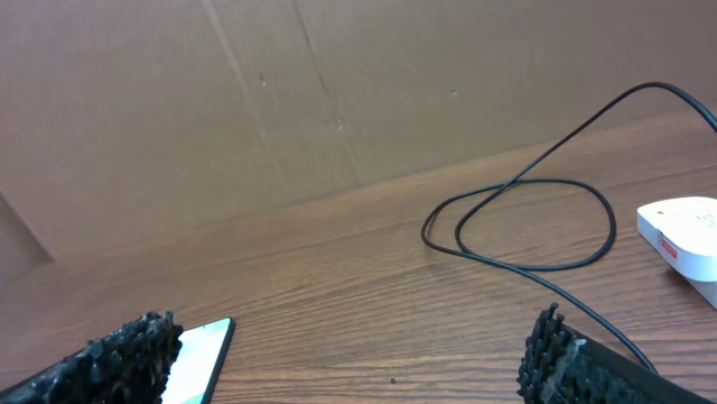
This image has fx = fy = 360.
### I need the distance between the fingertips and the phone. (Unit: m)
0.35

